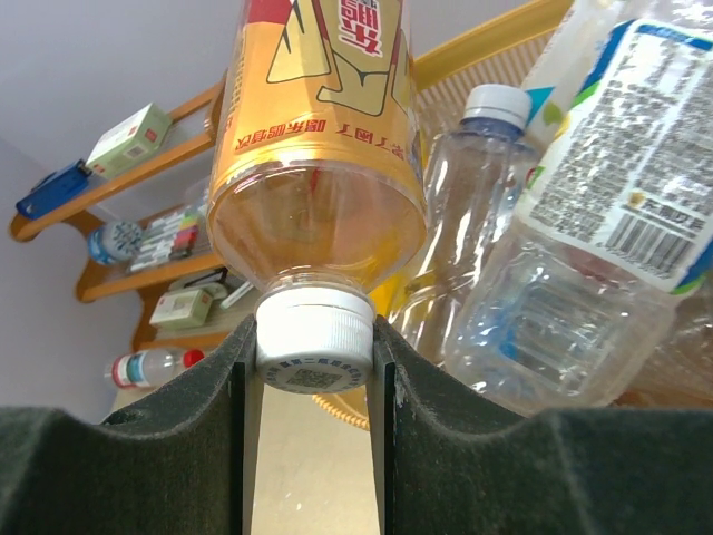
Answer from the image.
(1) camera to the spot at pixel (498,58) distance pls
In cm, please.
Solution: About 31.6 cm from the camera.
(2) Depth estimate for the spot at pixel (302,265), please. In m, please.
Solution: Roughly 0.127 m from the viewpoint.
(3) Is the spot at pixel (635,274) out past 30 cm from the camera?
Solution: Nope
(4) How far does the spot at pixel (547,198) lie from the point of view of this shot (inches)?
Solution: Somewhere near 6.7 in.
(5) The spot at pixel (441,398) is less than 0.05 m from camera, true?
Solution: Nope
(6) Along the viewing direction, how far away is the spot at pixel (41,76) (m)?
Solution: Maybe 0.687 m.
